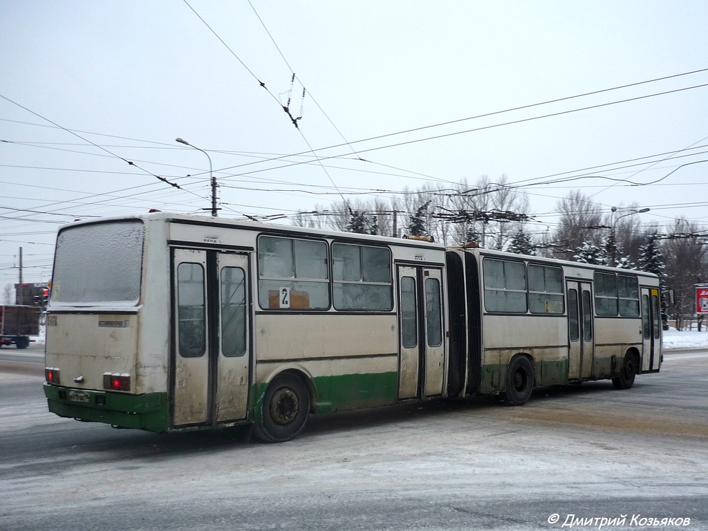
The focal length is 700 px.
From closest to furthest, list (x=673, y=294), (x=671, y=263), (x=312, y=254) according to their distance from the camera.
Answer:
(x=312, y=254), (x=673, y=294), (x=671, y=263)

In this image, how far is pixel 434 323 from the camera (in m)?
12.3

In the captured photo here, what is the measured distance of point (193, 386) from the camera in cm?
834

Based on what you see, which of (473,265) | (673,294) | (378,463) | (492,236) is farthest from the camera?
(492,236)

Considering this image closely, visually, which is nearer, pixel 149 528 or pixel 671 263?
pixel 149 528

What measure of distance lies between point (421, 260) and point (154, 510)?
7233 millimetres

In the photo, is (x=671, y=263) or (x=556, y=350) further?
(x=671, y=263)

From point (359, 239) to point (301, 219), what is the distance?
43693mm

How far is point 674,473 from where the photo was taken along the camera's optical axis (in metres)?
7.70

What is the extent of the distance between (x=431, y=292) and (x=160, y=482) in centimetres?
651

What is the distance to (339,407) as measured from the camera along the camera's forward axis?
1032 cm

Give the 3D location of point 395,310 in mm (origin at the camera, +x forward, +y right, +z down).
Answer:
(11461, 687, 732)

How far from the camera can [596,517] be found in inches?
231

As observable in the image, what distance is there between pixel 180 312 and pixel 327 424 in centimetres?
405

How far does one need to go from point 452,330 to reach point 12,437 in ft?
24.1

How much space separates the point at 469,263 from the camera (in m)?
13.3

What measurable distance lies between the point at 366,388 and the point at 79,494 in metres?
5.08

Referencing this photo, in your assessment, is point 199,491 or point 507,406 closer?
point 199,491

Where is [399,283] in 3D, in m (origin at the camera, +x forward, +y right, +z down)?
(11.62, 0.75, 0.31)

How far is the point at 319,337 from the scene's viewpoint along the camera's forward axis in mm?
10039

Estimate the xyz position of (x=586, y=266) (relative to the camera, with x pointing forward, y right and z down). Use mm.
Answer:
(16953, 5649, 25)

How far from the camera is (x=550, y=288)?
1531 cm

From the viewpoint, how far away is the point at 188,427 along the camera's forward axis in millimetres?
8289
